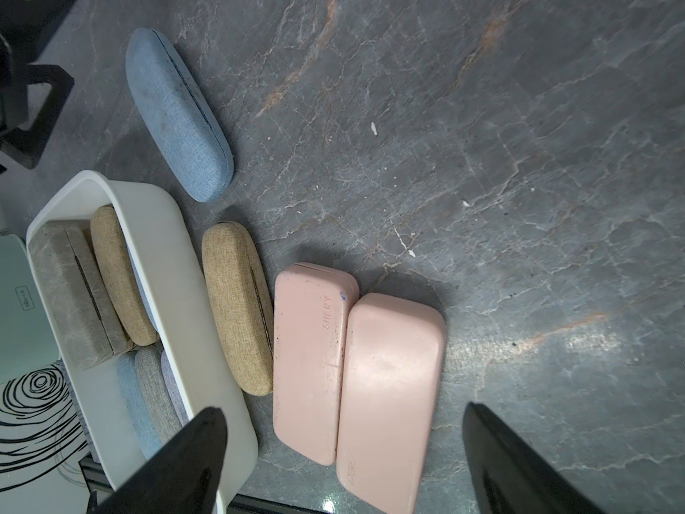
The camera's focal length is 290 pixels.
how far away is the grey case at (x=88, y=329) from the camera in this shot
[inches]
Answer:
13.0 inches
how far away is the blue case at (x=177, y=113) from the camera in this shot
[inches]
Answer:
9.9 inches
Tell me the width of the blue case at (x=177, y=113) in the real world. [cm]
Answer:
6.0 centimetres
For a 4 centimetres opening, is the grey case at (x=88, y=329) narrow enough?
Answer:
no
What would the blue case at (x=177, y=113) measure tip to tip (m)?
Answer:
0.159 metres
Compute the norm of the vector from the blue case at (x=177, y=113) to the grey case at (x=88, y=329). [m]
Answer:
0.256 metres
